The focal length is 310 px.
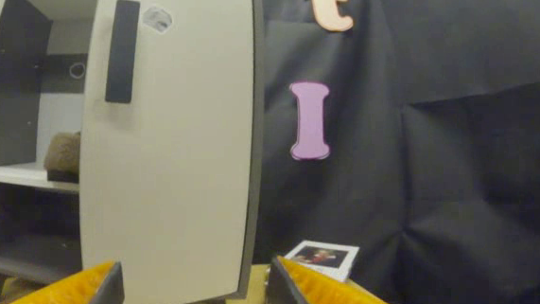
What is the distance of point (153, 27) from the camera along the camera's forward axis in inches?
14.52

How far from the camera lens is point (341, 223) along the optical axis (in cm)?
113.1

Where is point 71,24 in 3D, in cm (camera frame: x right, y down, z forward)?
(-51.0, -40.0, 61.9)

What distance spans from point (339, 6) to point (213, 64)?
99.4cm

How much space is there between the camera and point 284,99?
103.5 cm

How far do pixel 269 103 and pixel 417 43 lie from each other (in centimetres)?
71.3

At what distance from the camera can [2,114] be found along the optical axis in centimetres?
42.6

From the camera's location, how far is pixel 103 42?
324 millimetres

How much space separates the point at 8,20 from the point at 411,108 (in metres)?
1.337

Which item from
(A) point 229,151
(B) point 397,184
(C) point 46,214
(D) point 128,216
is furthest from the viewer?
(B) point 397,184

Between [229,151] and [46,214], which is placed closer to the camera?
[229,151]

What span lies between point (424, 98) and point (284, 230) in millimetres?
789

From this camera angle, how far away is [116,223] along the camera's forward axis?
0.347 metres

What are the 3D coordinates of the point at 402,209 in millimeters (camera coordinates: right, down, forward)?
(573, 268, 1179)

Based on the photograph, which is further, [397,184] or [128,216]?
[397,184]

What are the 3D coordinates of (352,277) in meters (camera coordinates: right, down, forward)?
(0.379, 0.588, 1.158)

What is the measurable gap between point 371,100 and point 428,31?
16.87 inches

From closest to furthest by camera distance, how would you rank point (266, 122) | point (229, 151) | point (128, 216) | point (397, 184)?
point (128, 216)
point (229, 151)
point (266, 122)
point (397, 184)

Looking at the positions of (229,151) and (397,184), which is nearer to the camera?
(229,151)

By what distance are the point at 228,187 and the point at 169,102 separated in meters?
0.164

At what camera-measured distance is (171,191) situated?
0.394 meters

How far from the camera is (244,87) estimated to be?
0.449 meters

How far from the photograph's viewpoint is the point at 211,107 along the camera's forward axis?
42.4 cm
